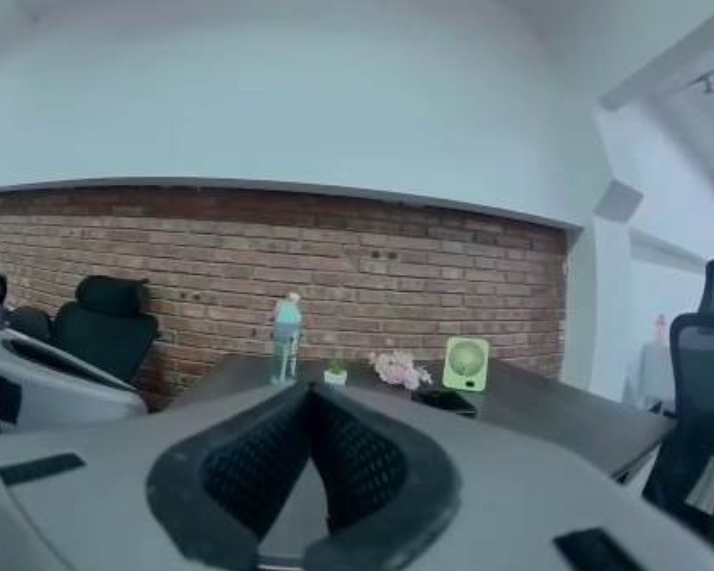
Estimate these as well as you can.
Point (111, 265) lies at roughly 836 millimeters from the camera.
Point (383, 296) lies at roughly 1063 millimeters from the camera.
Point (235, 203) lies at roughly 948 millimeters from the camera.
Point (529, 381) lies at roughly 841 millimeters from the camera.
Point (136, 62) lies at roughly 699 millimeters from the camera.
Point (425, 276) lies at roughly 1099 millimeters from the camera.
The distance from the camera to point (320, 255) is 1015 millimeters.
